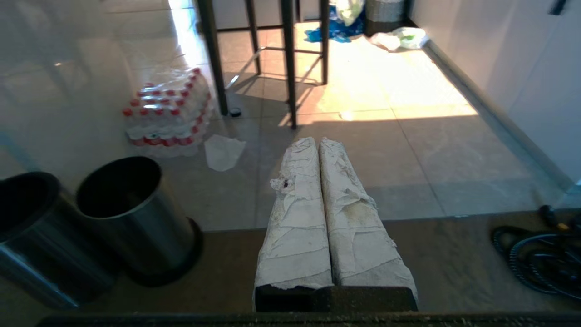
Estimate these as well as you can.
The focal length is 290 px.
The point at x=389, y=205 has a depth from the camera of 38.3 inches.
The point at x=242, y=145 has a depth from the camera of 48.4 inches.
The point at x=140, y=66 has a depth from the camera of 72.2 inches.
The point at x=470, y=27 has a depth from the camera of 52.4 inches.
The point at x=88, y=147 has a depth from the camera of 36.2 inches.
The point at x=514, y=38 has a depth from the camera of 42.2 inches.
